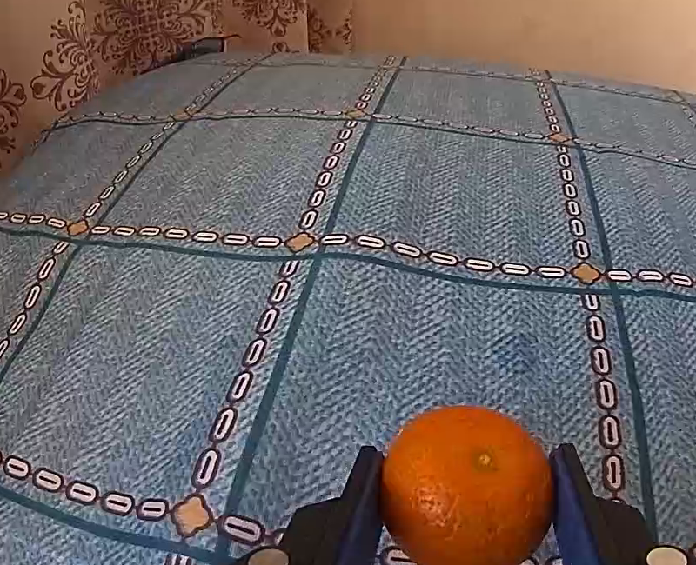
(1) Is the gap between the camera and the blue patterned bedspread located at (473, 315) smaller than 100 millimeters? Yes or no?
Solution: no
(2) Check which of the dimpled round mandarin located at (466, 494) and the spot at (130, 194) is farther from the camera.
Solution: spot at (130, 194)
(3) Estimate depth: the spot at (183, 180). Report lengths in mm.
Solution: 283
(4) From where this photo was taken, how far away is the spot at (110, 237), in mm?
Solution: 252
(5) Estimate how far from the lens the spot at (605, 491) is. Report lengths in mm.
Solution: 144
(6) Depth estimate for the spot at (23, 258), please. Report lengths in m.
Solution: 0.244
